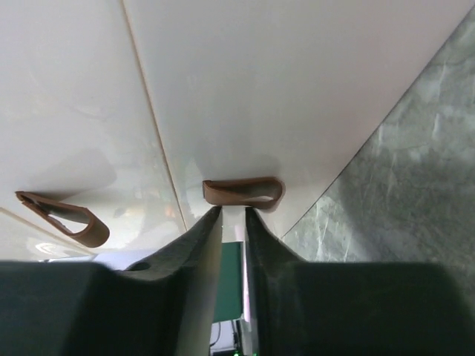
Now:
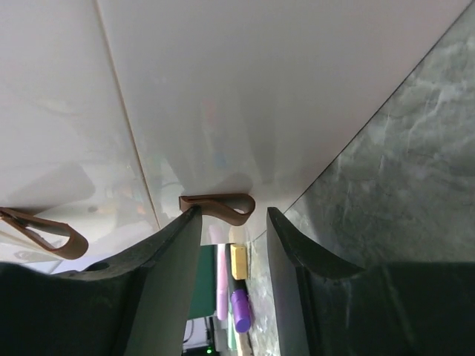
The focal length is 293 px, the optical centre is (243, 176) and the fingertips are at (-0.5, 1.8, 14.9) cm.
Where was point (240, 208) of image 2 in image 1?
[268, 195]
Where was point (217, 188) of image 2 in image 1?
[242, 173]
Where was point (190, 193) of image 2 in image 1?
[214, 178]
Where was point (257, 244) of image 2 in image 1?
[286, 239]
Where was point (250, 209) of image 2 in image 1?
[278, 195]
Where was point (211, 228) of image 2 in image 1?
[236, 223]
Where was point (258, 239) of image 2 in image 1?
[287, 234]
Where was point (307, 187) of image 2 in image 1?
[342, 168]
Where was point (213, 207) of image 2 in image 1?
[238, 195]
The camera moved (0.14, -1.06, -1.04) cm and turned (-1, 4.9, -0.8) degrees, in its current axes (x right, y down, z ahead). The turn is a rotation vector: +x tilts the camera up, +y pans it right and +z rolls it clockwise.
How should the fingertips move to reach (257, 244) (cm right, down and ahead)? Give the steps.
Match in image 1: (286, 239)
Lens distortion: small
With the camera's turn undone = (286, 239) rotated by (1, -4.9, 0.8) degrees = (260, 234)
Shift in y = 234 − 244 = -10 px
Pixels from centre = 234 − 176 = 58 px
Depth = (focal length × move down − pixels from centre × move ahead) ÷ shift = (293 × (-1.06) − 58 × (-1.04)) ÷ (-10) = (-310.58 − (-60.32)) ÷ (-10) = -250.26 ÷ (-10) = 25.0 cm
Right of the camera = (x − centre x) × depth ÷ focal length = (257 − 243) × 25.0 ÷ 293 = 1.2 cm
Down from the camera = (y − centre y) × depth ÷ focal length = (244 − 176) × 25.0 ÷ 293 = 5.8 cm
From the fingertips = (right, down, depth) − fingertips = (1.2, 5.8, 25.0) − (-0.5, 1.8, 14.9) = (1.7, 4.0, 10.1) cm
Is that point where the fingertips would close? no
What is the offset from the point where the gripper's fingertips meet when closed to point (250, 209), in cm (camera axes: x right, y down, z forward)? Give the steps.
Match in image 1: (278, 195)
Lens distortion: small
With the camera's turn undone = (278, 195) rotated by (1, -4.9, 0.8) degrees = (253, 190)
Shift in y = 190 − 209 = -19 px
Pixels from centre = 190 − 176 = 14 px
Depth = (focal length × move down − pixels from centre × move ahead) ÷ shift = (293 × (-1.06) − 14 × (-1.04)) ÷ (-19) = (-310.58 − (-14.56)) ÷ (-19) = -296.02 ÷ (-19) = 15.6 cm
Right of the camera = (x − centre x) × depth ÷ focal length = (250 − 243) × 15.6 ÷ 293 = 0.4 cm
Down from the camera = (y − centre y) × depth ÷ focal length = (209 − 176) × 15.6 ÷ 293 = 1.8 cm
From the fingertips = (right, down, depth) − fingertips = (0.4, 1.8, 15.6) − (-0.5, 1.8, 14.9) = (0.9, 0.0, 0.7) cm
Is that point where the fingertips would close? maybe
